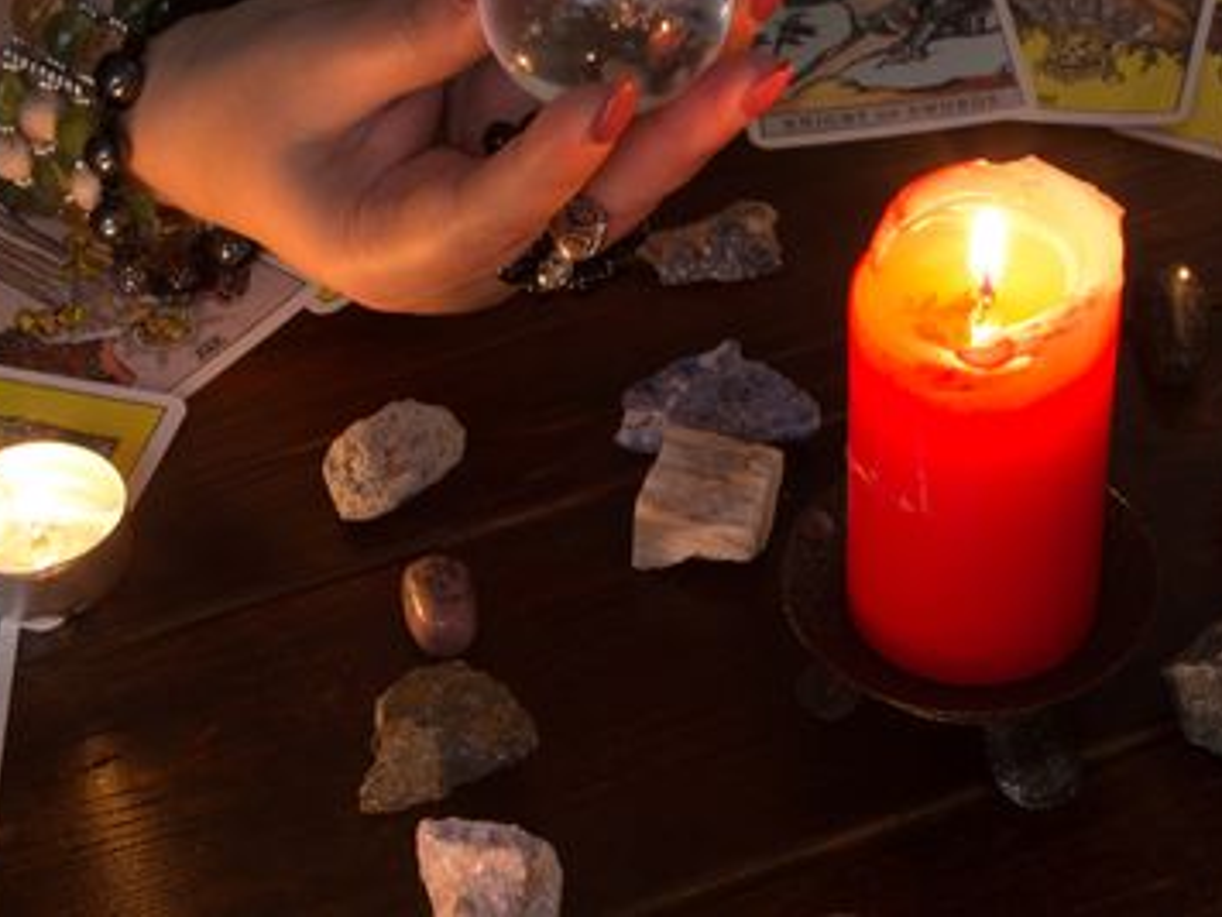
Query: Check: the metal candle holder near (986, 709) nearer than 310 mm to camera?
Result: No.
Query: I'd like the distance from the camera to the beaded bracelet near (101, 87).
Result: Estimated at 817 mm.
Query: For this image, determine the depth of the red pillar candle near (980, 420).
Result: Roughly 651 mm from the viewpoint.
